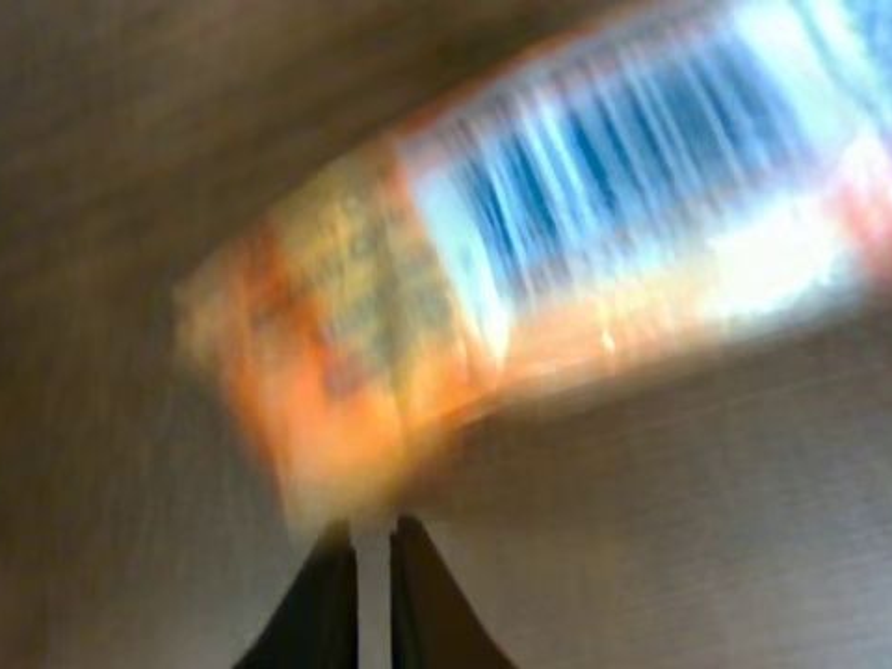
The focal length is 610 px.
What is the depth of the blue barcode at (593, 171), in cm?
9.3
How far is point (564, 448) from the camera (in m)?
0.100
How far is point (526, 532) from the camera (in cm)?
10.2
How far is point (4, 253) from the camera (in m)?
0.121
